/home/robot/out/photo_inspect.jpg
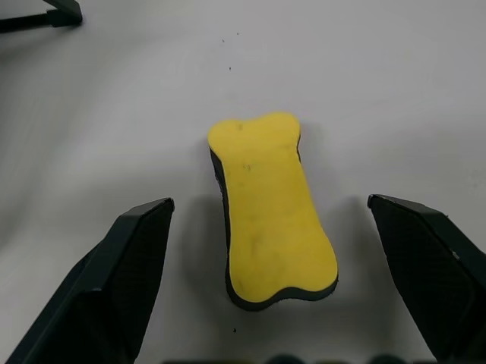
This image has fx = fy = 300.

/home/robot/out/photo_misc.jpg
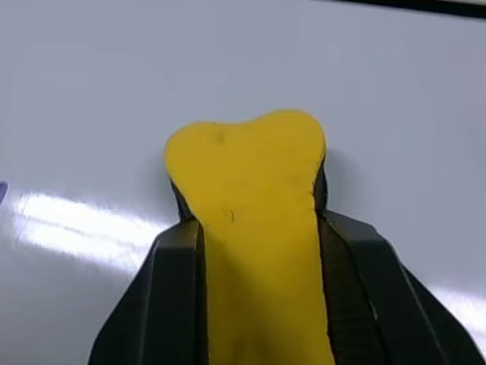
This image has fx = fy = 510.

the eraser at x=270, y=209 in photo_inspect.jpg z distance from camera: 97 mm
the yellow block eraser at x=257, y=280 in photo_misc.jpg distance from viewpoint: 95 mm
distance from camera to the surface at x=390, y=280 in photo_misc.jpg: 73 mm
